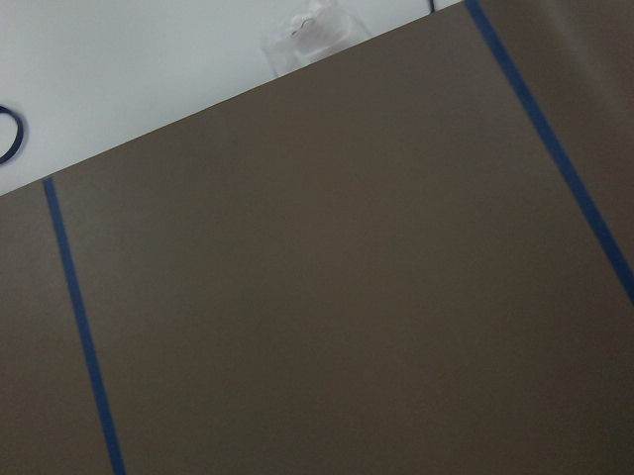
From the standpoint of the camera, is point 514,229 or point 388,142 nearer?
point 514,229

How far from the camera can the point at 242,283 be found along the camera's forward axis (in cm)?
37.3

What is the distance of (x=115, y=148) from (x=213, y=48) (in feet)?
0.599

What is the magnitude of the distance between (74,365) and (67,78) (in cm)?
35.6

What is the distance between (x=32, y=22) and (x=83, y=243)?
0.364 metres

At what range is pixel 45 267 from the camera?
0.404 meters

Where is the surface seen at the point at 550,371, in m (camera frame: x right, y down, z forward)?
(0.166, 0.094, 0.326)

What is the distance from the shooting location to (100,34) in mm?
555

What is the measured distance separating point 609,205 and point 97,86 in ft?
1.765

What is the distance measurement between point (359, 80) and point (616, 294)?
0.254 m

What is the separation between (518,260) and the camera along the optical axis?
341mm

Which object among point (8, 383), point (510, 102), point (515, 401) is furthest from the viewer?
point (8, 383)

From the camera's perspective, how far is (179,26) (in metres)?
0.535

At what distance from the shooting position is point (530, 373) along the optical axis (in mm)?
328

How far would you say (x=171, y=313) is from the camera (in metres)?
0.379

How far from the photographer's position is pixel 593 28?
35.7 centimetres

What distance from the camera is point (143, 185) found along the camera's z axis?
401mm

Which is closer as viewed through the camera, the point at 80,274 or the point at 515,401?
the point at 515,401

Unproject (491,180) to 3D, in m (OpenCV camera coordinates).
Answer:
(0.134, -0.045, 0.353)

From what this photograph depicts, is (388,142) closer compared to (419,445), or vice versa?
(419,445)

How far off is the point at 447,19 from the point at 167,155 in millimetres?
262

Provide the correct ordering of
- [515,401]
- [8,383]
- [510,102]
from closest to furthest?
[515,401] < [510,102] < [8,383]

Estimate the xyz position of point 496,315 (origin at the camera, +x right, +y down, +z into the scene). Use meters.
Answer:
(0.132, 0.056, 0.338)
